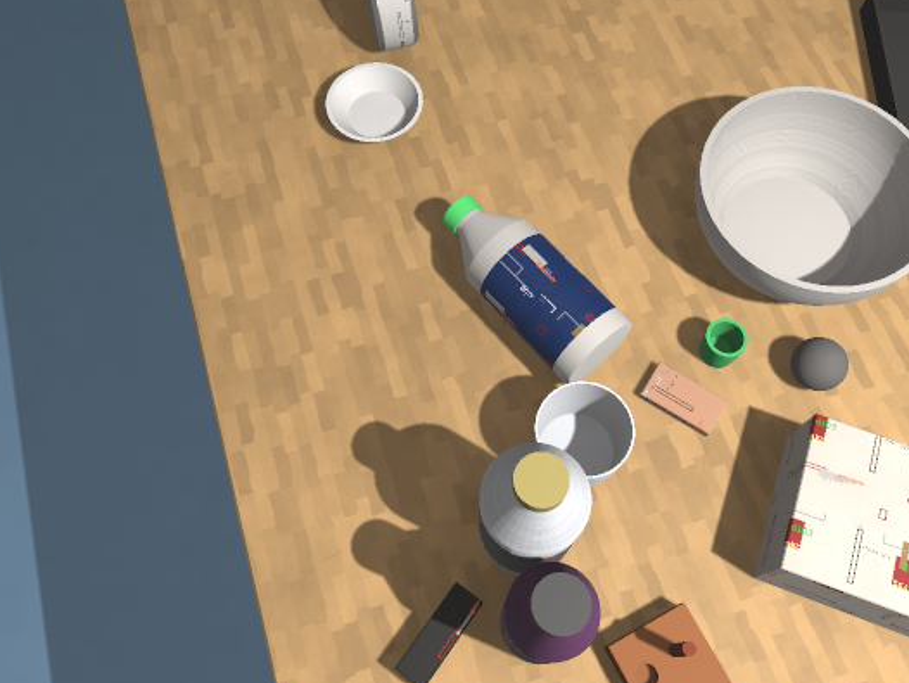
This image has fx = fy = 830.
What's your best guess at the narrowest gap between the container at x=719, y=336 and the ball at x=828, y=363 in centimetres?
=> 4
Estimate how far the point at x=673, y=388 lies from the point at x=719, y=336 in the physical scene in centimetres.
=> 6
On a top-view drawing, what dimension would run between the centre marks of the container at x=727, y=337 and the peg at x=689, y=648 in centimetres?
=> 22
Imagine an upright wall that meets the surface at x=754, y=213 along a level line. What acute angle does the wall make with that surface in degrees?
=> 90
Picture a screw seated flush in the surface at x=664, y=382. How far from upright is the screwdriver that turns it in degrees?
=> 0
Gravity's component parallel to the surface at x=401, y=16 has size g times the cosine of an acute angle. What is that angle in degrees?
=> 23
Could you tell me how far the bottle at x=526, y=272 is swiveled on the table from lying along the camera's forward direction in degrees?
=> 37
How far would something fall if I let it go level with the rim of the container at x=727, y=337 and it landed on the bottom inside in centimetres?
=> 3
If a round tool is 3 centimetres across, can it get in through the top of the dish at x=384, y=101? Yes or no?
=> yes
